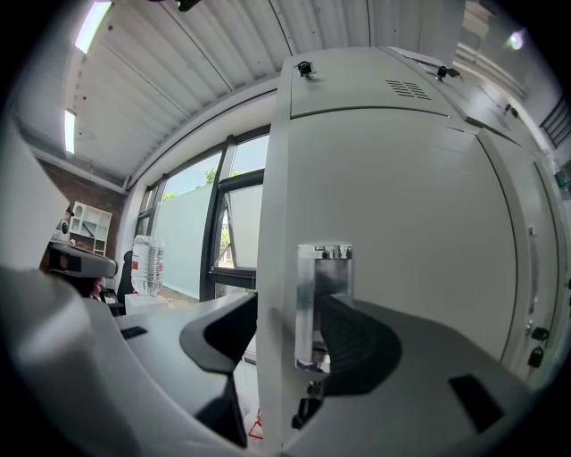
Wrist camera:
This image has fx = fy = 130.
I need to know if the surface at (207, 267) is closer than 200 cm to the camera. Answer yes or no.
yes
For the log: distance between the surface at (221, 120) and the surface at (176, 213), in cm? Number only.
127.8
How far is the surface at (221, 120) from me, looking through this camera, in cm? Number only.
112.9
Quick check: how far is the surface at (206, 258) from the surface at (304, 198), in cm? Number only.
116.5
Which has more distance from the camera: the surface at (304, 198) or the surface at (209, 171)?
surface at (209, 171)
